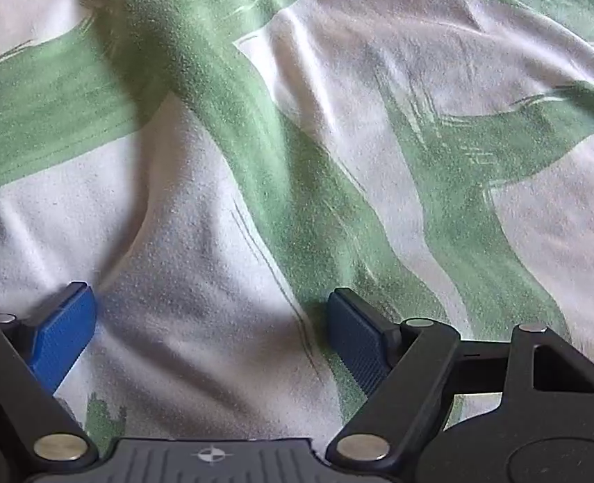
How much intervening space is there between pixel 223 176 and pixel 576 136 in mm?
153

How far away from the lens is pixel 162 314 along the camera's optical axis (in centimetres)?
14.1

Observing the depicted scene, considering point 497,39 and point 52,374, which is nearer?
point 52,374

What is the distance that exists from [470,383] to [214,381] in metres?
0.072

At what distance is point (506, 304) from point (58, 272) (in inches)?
5.75

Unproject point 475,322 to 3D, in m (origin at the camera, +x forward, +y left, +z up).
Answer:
(0.166, -0.061, -0.028)

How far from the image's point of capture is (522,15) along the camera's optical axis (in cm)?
21.5

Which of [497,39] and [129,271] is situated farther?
[497,39]

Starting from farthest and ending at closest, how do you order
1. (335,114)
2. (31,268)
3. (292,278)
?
(335,114) → (292,278) → (31,268)

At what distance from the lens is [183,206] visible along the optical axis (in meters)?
0.151

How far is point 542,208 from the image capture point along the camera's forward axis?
0.622 ft

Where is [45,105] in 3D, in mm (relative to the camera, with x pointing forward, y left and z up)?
(150, 81, 43)

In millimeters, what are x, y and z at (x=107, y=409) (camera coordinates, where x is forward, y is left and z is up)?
(134, 51, -49)

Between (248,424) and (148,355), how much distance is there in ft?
0.112

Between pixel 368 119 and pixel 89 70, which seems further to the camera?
pixel 368 119

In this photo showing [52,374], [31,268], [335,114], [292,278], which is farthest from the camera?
[335,114]

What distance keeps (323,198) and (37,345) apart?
103 mm

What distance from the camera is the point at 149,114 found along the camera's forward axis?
0.162 m

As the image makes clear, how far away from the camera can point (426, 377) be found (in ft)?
0.277

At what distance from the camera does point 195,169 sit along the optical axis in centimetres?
15.5

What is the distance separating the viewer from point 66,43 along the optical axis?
0.166 m

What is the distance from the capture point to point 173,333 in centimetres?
14.1

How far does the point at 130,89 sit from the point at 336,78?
0.081m
